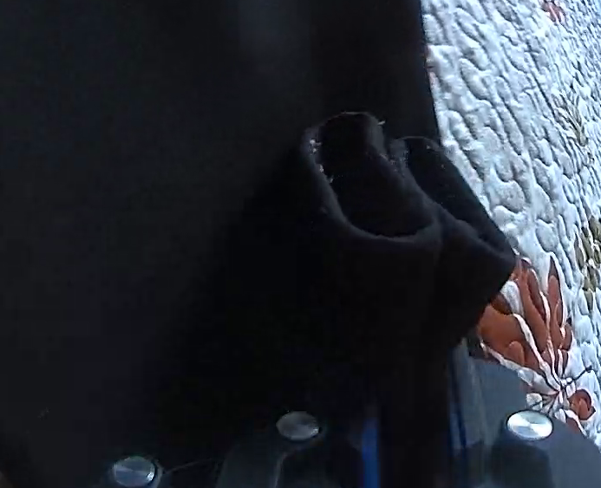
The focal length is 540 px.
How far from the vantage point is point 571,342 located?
0.310 meters

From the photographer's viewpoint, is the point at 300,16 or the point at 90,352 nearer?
the point at 90,352

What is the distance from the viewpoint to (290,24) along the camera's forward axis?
173 millimetres

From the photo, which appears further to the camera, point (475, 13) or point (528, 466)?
point (475, 13)

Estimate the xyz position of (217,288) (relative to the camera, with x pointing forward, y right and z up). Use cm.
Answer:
(15.0, -2.4, -1.3)

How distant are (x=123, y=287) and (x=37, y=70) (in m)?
0.059

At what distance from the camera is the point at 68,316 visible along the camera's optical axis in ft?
0.395

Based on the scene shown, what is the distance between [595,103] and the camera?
469 mm

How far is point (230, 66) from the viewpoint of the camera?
0.520 ft

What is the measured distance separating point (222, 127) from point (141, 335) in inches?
2.53

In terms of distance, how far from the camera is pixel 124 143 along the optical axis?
0.134 m

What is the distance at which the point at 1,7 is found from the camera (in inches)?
4.35

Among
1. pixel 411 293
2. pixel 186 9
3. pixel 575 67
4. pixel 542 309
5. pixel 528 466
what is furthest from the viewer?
pixel 575 67

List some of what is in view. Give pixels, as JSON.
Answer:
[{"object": "pants", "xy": [399, 217]}]

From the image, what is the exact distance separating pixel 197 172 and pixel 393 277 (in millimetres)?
74

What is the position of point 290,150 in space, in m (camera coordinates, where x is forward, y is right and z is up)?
(0.169, -0.004, 0.030)

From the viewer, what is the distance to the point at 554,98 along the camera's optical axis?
0.354 meters

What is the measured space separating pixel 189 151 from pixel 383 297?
7.7cm
